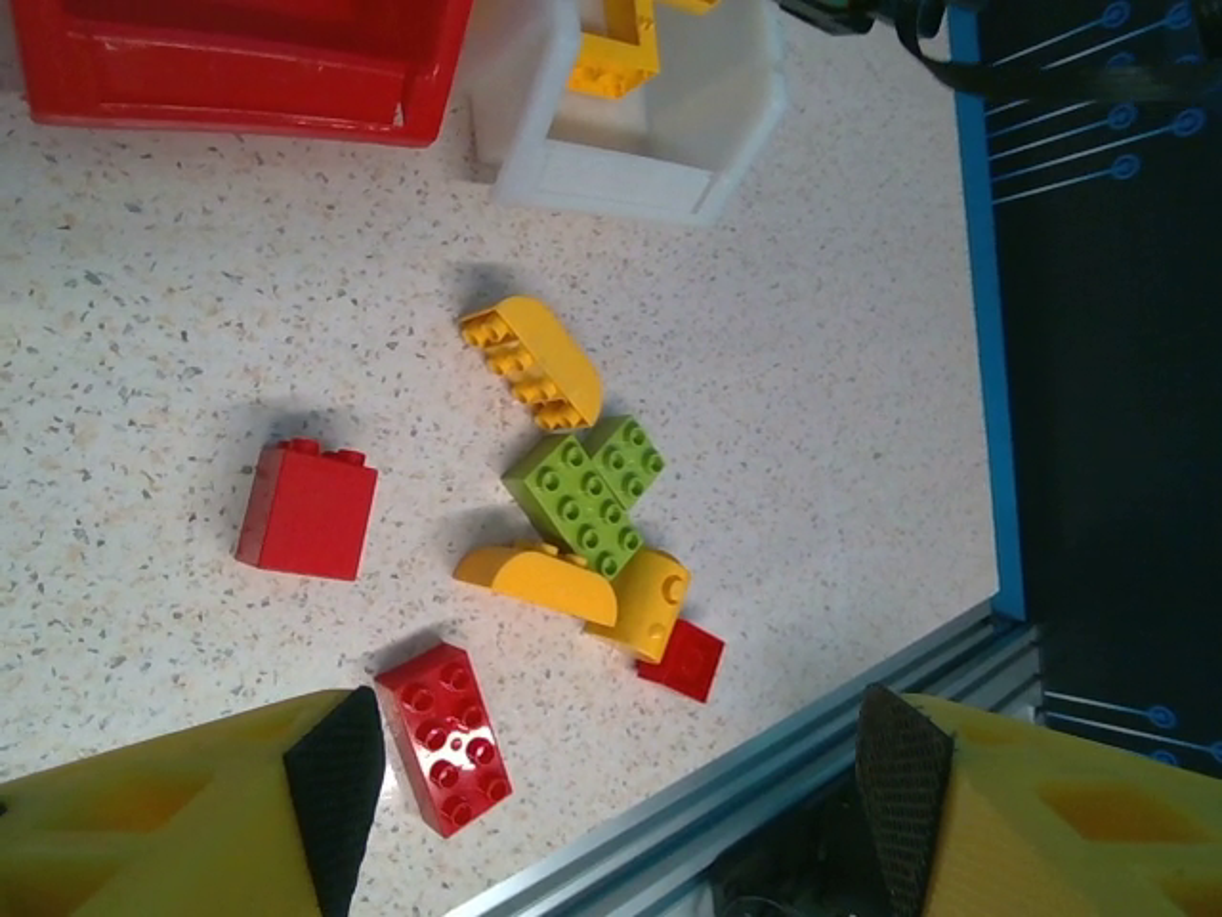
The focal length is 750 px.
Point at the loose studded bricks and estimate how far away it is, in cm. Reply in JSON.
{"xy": [585, 495], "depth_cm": 32.0}
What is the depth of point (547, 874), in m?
0.332
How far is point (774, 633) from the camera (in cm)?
42.6
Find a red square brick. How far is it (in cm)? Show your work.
Position in the image: (306, 505)
Edges: (295, 574), (320, 447)
Apparent size = √((320 - 295)² + (574 - 447)²) = 129 px
Real size ≈ 4.2 cm
Depth = focal length · real size / apparent size = 750 · 4.2 / 129 = 24.4 cm
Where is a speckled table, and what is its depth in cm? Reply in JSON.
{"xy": [151, 381], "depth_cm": 23.7}
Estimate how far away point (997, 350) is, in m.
0.627
